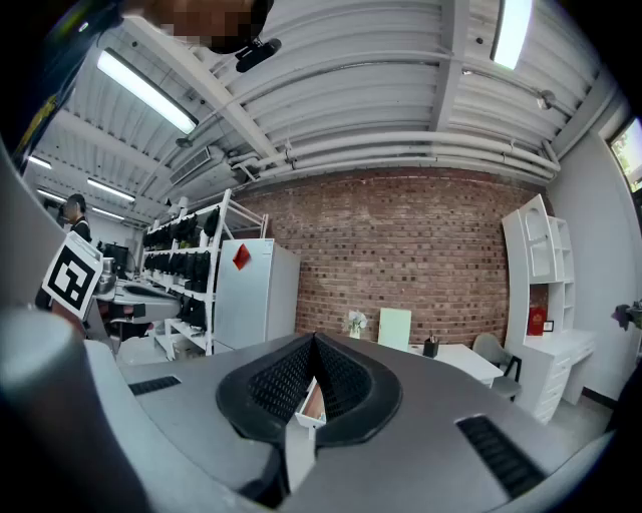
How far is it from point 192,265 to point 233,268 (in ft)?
1.507

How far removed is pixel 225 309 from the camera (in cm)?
100.8

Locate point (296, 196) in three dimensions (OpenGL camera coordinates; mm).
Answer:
(-264, 717, -1711)

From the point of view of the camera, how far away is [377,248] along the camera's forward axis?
134.7cm

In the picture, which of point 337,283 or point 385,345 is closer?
point 385,345

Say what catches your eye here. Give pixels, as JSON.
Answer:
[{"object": "drawer", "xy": [313, 402]}]

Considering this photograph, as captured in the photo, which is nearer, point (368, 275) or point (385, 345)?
point (385, 345)

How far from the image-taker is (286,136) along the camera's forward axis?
1.450 m

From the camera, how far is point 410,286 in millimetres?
1207

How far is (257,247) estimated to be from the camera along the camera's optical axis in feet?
3.333

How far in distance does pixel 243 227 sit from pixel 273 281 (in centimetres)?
110.8

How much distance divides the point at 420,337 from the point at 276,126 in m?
2.556

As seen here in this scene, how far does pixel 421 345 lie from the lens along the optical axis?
105.3cm

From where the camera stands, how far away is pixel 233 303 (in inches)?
39.22

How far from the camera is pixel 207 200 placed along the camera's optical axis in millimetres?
2119

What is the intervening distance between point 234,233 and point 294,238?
87.8 cm

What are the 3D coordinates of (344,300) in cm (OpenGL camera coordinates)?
(24.0, -39.9, -136.6)
